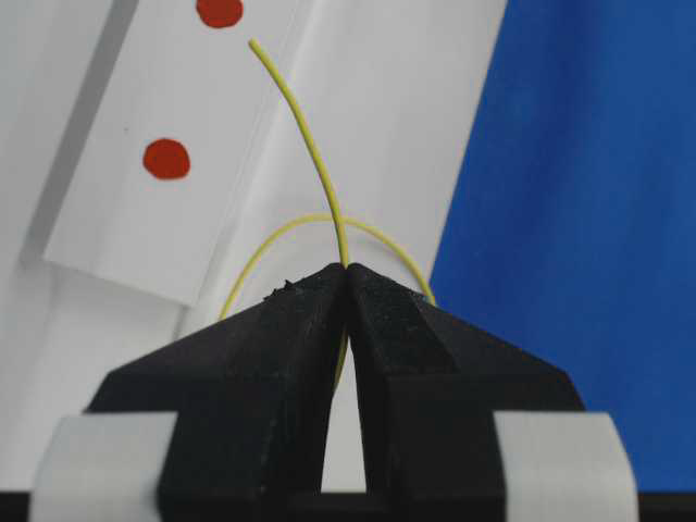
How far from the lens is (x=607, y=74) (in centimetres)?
32.7

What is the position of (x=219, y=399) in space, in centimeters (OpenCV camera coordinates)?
(-1.2, 1.5, 7.1)

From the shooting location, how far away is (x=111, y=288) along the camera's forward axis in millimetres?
272

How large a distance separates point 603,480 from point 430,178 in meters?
0.251

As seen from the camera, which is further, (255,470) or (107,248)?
(107,248)

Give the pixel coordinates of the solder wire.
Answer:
[306, 131]

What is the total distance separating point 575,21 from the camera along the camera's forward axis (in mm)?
326

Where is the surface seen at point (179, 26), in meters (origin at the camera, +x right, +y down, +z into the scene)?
(-0.058, -0.086, 0.257)

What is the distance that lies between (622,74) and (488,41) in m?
0.068

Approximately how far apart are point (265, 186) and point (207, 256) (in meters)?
0.047

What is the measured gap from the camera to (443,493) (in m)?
0.061

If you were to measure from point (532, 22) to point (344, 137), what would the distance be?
0.354 feet

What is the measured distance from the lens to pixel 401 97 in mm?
306

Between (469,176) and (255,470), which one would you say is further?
(469,176)

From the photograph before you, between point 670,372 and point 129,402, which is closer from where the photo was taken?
point 129,402

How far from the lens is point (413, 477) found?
0.063 metres

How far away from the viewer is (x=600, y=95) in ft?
1.067

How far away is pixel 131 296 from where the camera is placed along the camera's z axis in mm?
273
